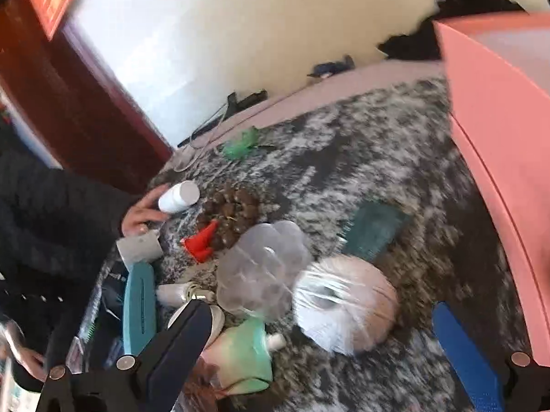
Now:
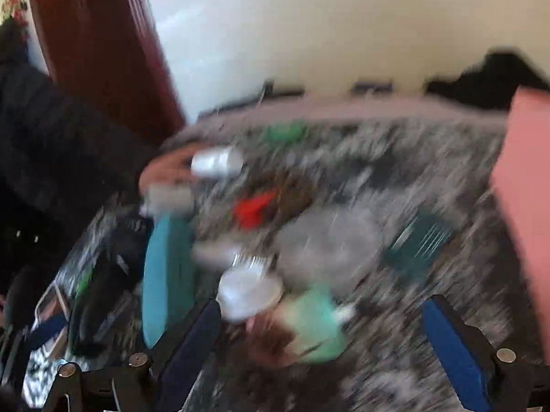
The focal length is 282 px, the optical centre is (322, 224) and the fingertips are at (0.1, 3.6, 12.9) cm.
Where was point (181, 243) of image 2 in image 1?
[143, 291]
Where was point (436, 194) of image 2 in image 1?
[382, 179]
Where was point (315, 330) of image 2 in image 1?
[244, 364]
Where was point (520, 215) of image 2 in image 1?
[488, 183]
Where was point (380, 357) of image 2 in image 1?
[310, 388]
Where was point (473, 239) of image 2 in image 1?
[426, 228]
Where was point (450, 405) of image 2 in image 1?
out of view
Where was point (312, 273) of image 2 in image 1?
[249, 301]
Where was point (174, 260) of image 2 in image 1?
[136, 309]
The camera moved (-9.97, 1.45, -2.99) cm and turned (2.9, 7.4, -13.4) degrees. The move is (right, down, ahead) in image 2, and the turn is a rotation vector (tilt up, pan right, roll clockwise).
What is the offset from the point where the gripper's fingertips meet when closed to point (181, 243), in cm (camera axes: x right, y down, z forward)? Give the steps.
In image 1: (143, 291)
Lens distortion: too large to triangulate
Estimated depth ≈ 25.7 cm
Right of the camera ≈ -14.2 cm
Down from the camera ≈ 2.0 cm
Offset = (right, down, depth) - fingertips = (-14.2, 2.0, 25.7) - (0.1, 3.6, 12.9) = (-14.3, -1.6, 12.8) cm
Between the fingers? no
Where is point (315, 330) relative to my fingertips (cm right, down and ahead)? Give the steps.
In image 1: (244, 364)
Lens distortion: too large to triangulate
Estimated depth ≈ 20.4 cm
Right of the camera ≈ -0.6 cm
Down from the camera ≈ 8.1 cm
Offset = (right, down, depth) - fingertips = (-0.6, 8.1, 20.4) - (0.1, 3.6, 12.9) = (-0.7, 4.5, 7.5) cm
Between the fingers? no
